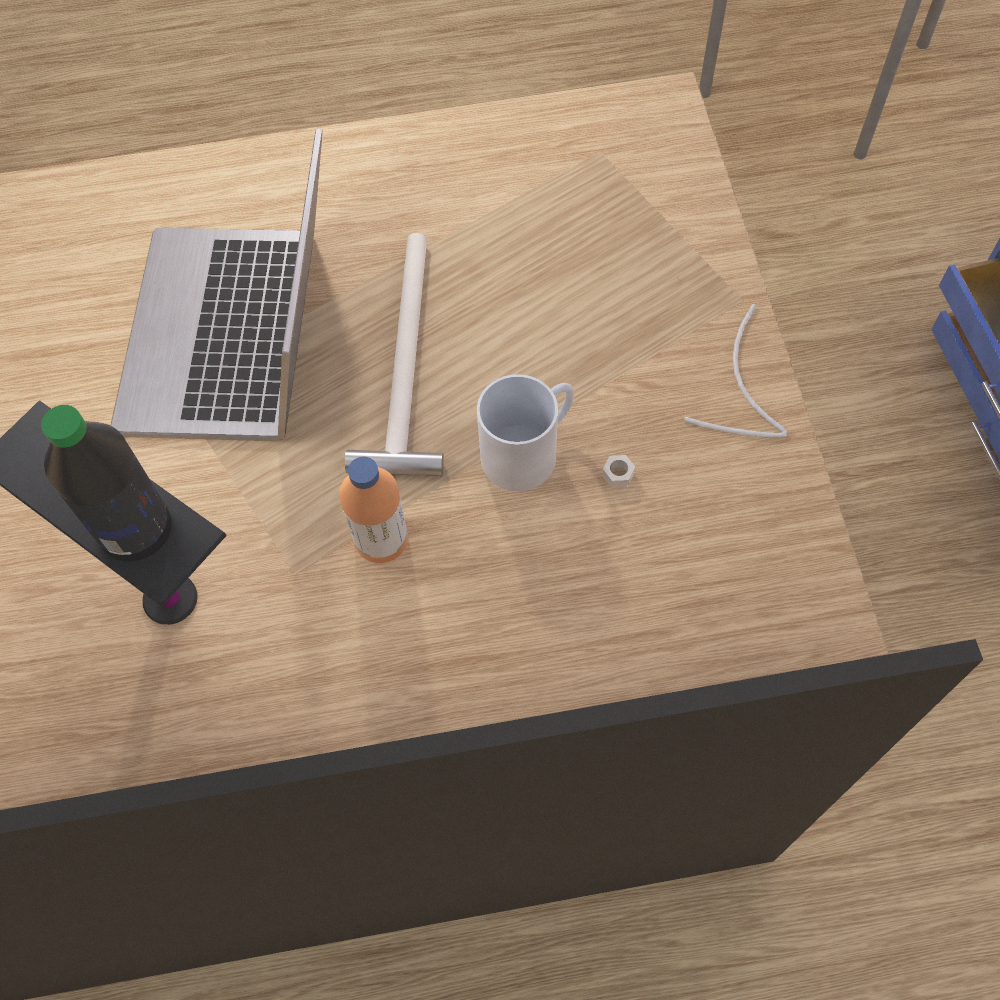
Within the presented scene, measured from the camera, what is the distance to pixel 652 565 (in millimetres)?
1321

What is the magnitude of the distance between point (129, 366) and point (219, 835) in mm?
585

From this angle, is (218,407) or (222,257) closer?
(218,407)

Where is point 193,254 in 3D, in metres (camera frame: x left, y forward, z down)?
(0.386, 1.511, -0.309)

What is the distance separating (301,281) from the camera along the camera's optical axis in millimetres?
1300

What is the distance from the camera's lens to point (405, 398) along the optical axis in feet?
4.581

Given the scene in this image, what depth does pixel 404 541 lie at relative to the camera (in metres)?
1.323

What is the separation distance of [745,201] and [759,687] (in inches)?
69.81

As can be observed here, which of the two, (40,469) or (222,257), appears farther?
(222,257)

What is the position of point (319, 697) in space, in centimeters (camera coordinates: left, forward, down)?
(19.0, 126.3, 20.8)

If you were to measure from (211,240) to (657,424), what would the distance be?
0.612m

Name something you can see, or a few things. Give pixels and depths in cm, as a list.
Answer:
- laptop (218,330): 145.8 cm

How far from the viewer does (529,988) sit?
1.910 metres

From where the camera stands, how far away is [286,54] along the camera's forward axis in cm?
283.4

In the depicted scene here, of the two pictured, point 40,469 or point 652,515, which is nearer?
point 40,469

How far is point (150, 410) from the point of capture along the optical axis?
1411mm

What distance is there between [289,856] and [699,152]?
1018 millimetres

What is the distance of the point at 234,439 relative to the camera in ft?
4.593
